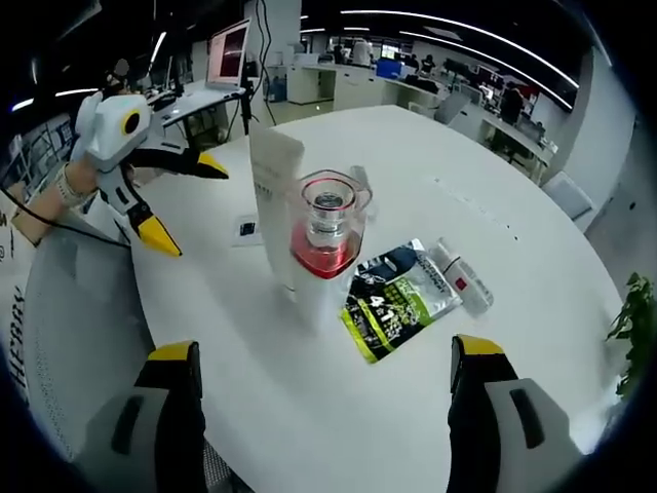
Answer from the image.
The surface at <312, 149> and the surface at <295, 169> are 16.5 inches apart.
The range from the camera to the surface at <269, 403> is 6.7 inches.
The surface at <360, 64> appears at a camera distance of 119.8 inches.
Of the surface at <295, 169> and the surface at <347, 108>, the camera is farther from the surface at <347, 108>.
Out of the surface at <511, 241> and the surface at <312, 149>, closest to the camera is the surface at <511, 241>.
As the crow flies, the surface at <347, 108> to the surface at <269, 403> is 119.3 inches.
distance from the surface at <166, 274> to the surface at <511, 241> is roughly 24.5 inches
